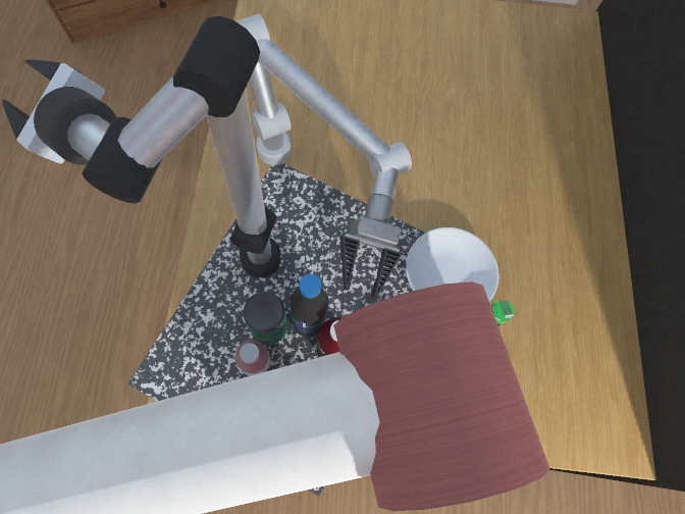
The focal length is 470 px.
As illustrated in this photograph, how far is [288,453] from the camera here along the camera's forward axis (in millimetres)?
283

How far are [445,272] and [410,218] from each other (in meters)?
0.129

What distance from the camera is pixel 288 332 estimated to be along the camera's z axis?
0.851m

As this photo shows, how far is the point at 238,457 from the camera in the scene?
0.286 m

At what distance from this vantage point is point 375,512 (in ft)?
4.674

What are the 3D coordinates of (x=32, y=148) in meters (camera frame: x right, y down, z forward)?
(-0.331, -0.116, 0.488)

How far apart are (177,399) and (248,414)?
6.4 centimetres

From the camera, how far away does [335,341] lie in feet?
2.313

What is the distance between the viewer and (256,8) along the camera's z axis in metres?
1.108

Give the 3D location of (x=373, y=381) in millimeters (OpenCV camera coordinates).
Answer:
(18, 74, 281)

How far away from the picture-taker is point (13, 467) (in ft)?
1.039

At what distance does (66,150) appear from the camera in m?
0.476

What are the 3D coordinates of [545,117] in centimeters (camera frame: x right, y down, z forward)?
(44.4, -30.5, 106.0)

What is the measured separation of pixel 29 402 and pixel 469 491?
1631mm

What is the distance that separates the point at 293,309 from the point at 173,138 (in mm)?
356

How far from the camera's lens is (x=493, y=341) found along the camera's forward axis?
0.940 feet
